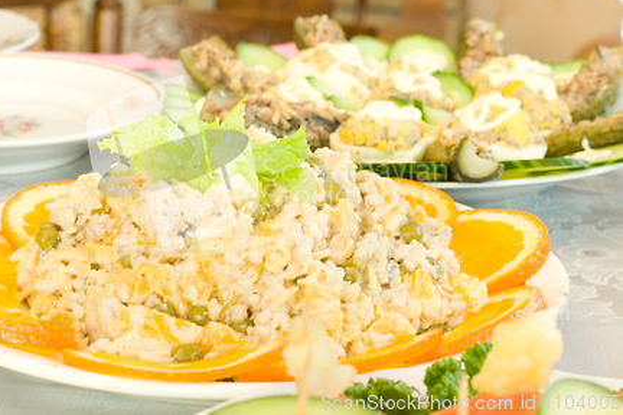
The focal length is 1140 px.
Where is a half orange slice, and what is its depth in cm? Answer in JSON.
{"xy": [175, 371], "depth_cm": 39.3}
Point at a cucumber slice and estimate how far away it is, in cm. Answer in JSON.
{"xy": [410, 170], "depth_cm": 57.4}
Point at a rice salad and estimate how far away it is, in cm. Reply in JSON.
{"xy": [245, 255], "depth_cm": 43.1}
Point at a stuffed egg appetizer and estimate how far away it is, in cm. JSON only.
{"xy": [491, 131], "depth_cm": 62.2}
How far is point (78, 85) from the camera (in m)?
0.74
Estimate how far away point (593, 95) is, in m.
0.68
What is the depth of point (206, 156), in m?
0.44
